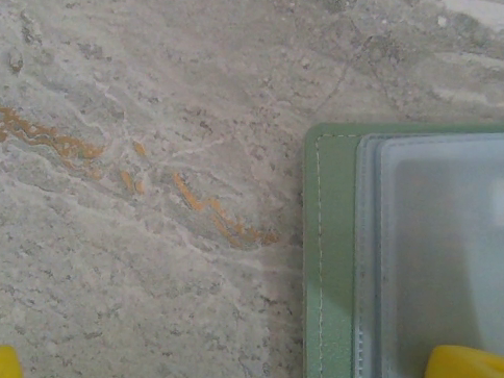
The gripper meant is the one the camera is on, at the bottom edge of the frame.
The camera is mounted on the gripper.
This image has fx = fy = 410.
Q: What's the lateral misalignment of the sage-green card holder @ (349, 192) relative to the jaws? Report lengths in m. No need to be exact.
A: Right: 0.03 m.
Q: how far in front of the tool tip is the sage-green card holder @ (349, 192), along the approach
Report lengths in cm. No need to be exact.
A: Around 3 cm.
